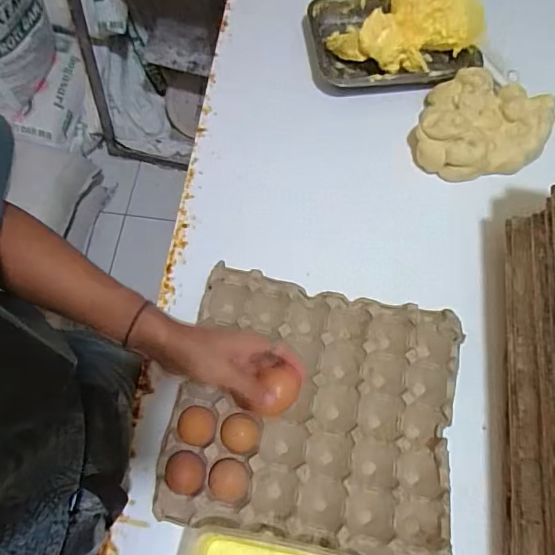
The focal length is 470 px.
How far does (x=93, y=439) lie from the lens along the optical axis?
43.3 cm

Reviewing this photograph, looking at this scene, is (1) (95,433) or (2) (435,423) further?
(2) (435,423)

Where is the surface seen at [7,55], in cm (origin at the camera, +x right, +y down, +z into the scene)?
(-77.1, -63.1, 133.2)

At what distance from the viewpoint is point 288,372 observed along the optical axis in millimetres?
449

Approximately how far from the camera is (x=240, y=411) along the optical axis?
525mm

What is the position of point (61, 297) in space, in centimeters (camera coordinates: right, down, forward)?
(-19.7, 1.8, 41.9)

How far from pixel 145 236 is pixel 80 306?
1.186m

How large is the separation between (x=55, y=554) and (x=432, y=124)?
2.190 feet

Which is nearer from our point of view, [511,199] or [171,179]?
[511,199]

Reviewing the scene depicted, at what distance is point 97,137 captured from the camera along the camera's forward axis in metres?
1.635

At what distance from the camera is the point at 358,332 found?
23.38 inches

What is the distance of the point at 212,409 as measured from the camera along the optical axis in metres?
0.529

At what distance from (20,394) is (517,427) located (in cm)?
50.4

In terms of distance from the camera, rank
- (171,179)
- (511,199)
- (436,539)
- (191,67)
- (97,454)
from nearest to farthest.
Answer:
1. (97,454)
2. (436,539)
3. (511,199)
4. (191,67)
5. (171,179)

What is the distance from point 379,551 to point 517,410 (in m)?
0.221

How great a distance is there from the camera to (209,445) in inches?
19.89

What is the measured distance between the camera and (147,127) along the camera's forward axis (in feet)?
5.483

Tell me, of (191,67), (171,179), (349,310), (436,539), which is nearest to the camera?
(436,539)

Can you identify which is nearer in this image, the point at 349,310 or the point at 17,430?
the point at 17,430

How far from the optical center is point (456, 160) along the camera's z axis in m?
0.687

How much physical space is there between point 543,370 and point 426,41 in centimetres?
55.2

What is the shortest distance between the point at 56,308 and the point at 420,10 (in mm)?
707

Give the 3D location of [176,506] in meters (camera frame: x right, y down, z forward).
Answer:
(-0.111, 0.250, 0.500)
